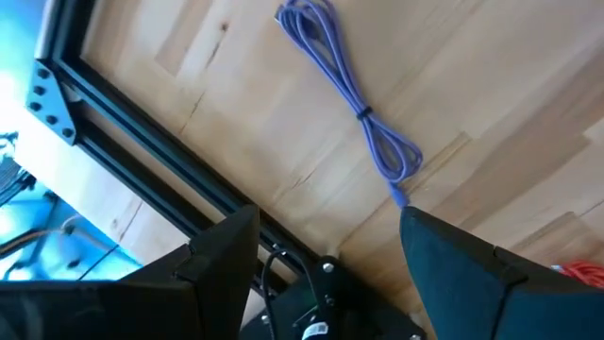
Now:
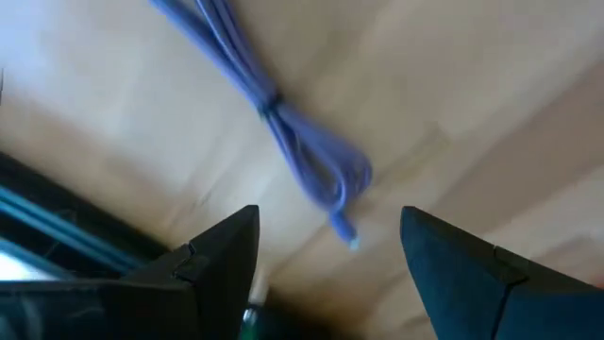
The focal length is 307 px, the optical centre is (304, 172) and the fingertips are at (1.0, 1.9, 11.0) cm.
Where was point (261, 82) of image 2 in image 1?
[361, 99]
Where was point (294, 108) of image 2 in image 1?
[377, 116]
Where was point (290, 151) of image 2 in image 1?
[373, 142]
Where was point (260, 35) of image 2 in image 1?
[362, 74]
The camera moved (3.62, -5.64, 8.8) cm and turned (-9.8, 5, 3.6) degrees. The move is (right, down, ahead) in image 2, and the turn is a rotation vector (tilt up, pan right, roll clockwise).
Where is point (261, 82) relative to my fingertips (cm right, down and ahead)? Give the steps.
Same point in image 1: (361, 99)
Lens distortion: small
With the camera's turn undone = (361, 99) rotated by (9.8, -5, -3.6) degrees = (330, 39)
Disparity in x = 330 - 261 = 69 px
Pixels from centre = 330 - 304 = 26 px
Depth = (focal length * move right - pixels from centre * move ahead) / disparity = (307 * 3.62 - 26 * 8.8) / 69 = (1111.34 - 228.8) / 69 = 882.54 / 69 = 12.8 cm
Right of the camera = (x - centre x) * depth / focal length = (261 - 304) * 12.8 / 307 = -1.8 cm
Down from the camera = (y - centre y) * depth / focal length = (82 - 172) * 12.8 / 307 = -3.8 cm
Offset = (right, down, depth) - fingertips = (-1.8, -3.8, 12.8) - (1.0, 1.9, 11.0) = (-2.8, -5.7, 1.8) cm
Between the fingers? no
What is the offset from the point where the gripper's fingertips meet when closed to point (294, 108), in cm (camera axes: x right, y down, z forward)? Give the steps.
Same point in image 1: (377, 116)
Lens distortion: small
With the camera's turn undone = (377, 116) rotated by (9.8, -5, -3.6) degrees = (347, 57)
Disparity in x = 347 - 294 = 53 px
Pixels from centre = 347 - 304 = 43 px
Depth = (focal length * move right - pixels from centre * move ahead) / disparity = (307 * 3.62 - 43 * 8.8) / 53 = (1111.34 - 378.4) / 53 = 732.94 / 53 = 13.8 cm
Right of the camera = (x - centre x) * depth / focal length = (294 - 304) * 13.8 / 307 = -0.4 cm
Down from the camera = (y - centre y) * depth / focal length = (108 - 172) * 13.8 / 307 = -2.9 cm
Offset = (right, down, depth) - fingertips = (-0.4, -2.9, 13.8) - (1.0, 1.9, 11.0) = (-1.4, -4.8, 2.8) cm
Between the fingers? no
